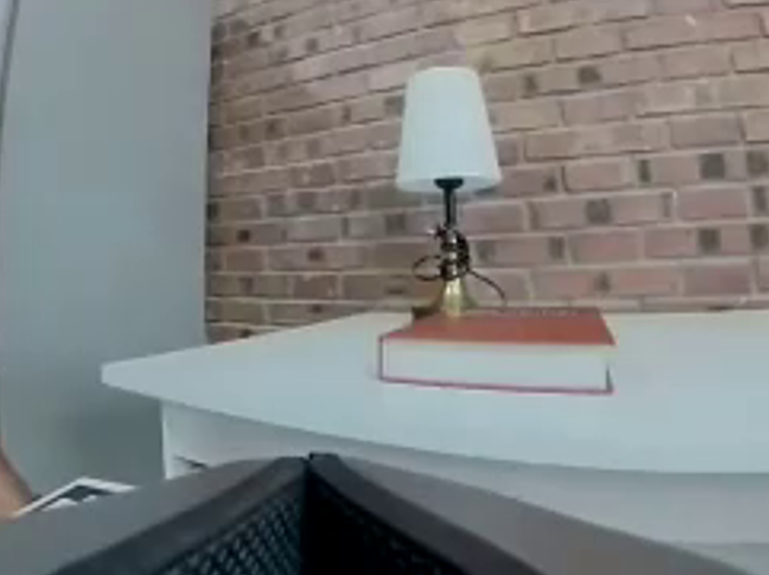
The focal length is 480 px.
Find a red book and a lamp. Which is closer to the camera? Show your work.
Red book: at (556, 352), depth ≈ 30.7 cm
Lamp: at (445, 148), depth ≈ 68.0 cm
Comparison: 30.7 < 68.0
Closer to the camera: red book
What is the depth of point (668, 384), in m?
0.290
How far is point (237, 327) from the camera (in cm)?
109.9
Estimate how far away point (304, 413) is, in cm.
29.7
